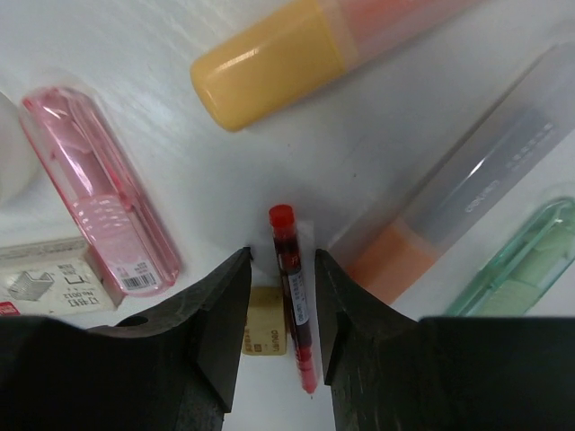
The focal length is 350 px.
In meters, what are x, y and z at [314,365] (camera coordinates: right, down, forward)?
(0.010, 0.078, 0.180)

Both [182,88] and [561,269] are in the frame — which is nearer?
[182,88]

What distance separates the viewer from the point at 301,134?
123 millimetres

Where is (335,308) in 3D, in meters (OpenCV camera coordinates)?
(0.010, 0.024, 0.087)

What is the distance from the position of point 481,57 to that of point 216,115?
0.277 ft

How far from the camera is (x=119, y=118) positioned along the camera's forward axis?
121mm

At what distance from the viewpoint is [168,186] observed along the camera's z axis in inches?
5.26

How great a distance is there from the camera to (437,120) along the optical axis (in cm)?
12.0

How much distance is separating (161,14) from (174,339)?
0.309ft

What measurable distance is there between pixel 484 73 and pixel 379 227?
6.5 centimetres

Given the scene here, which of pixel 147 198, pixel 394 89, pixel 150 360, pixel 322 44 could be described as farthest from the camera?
pixel 147 198

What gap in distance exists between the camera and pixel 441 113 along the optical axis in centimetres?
11.9

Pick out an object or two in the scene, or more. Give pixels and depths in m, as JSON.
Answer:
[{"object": "red pen", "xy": [295, 311], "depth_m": 0.154}, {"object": "tan eraser", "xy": [265, 334], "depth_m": 0.159}]

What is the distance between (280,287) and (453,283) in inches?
3.05

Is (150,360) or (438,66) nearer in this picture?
(150,360)

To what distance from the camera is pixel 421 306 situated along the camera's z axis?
0.165 meters

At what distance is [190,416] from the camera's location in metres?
0.072

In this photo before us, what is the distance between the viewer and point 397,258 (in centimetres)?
13.1
